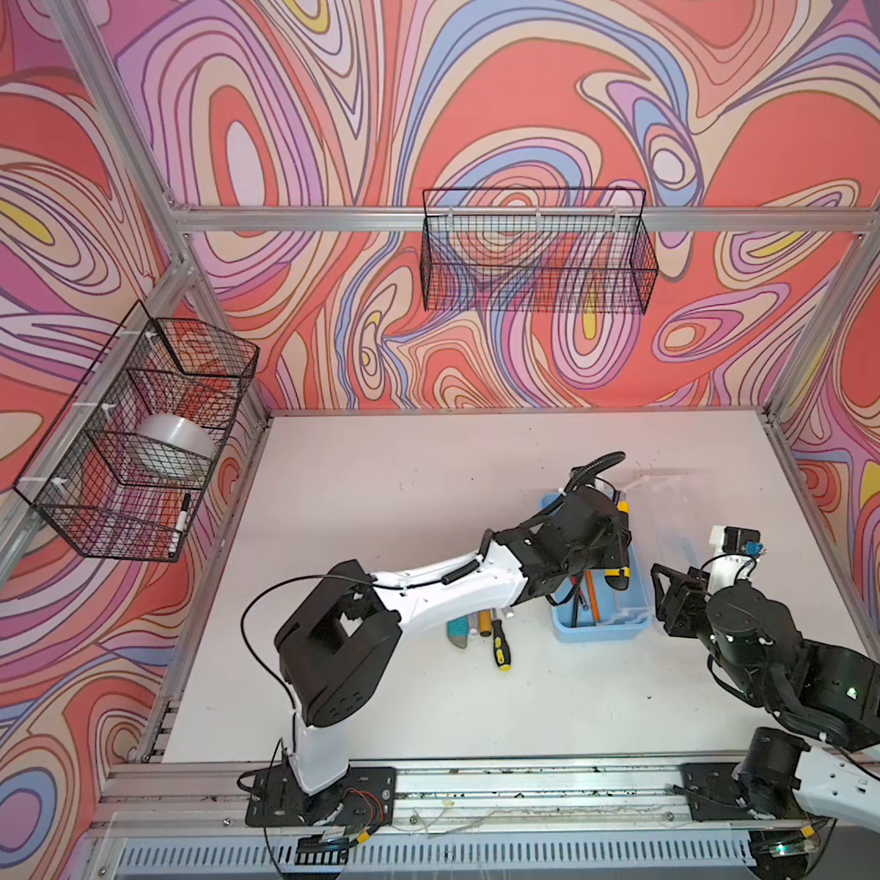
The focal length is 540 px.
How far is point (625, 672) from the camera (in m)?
0.863
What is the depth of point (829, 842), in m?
0.714
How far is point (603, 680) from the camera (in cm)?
85.7
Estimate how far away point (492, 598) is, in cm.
59.2
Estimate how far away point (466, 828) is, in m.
0.726
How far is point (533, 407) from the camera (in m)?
1.277
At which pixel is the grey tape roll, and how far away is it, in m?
(176, 449), 0.712 m
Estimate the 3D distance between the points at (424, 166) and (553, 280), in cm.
30.9
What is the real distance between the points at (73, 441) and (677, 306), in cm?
102.4
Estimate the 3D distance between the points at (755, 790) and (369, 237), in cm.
102.5
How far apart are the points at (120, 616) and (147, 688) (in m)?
0.140
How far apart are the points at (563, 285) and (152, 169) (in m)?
0.715
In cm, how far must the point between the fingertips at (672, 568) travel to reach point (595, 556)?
10.2
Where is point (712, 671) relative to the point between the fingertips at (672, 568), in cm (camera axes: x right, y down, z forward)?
1.0, 9.6, -11.0
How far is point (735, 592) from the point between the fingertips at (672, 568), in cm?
18.9
